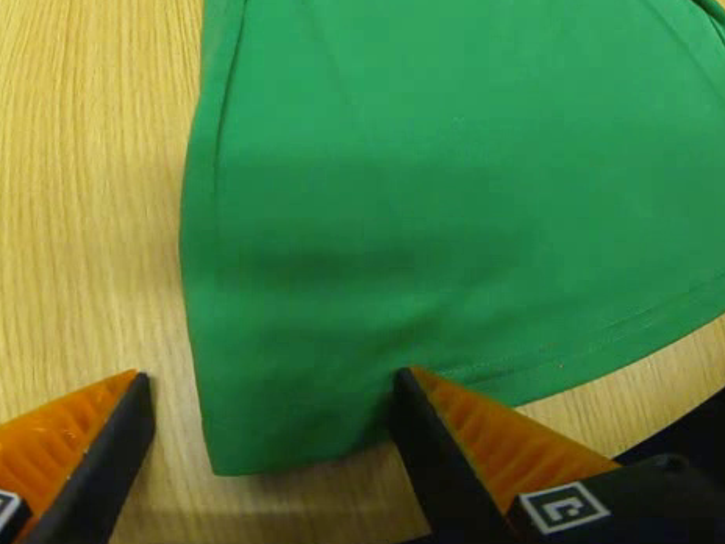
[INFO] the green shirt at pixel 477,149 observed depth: 7.0 in
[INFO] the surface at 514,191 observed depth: 6.9 in
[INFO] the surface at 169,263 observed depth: 5.9 in
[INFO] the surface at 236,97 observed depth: 6.6 in
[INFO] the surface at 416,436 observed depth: 4.9 in
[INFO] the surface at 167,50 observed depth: 6.9 in
